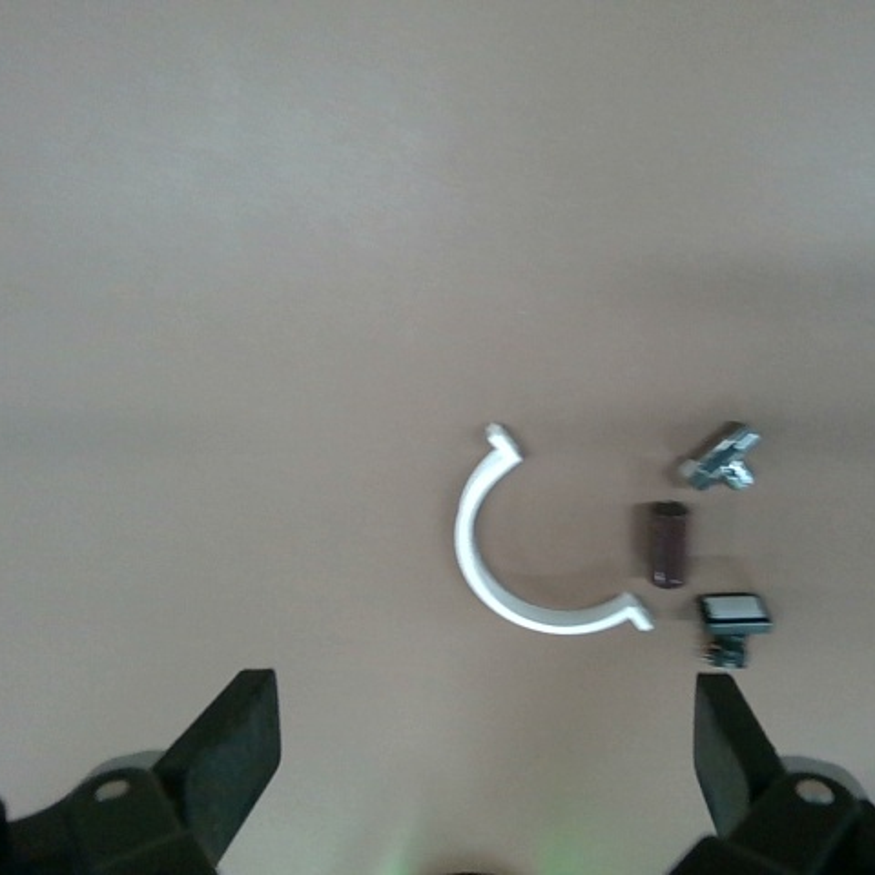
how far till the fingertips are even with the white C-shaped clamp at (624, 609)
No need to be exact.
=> Still 38 centimetres.
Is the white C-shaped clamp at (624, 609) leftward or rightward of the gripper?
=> Hmm, right.
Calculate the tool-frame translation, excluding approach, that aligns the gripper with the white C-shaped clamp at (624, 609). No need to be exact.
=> It's 8 centimetres right and 10 centimetres down.
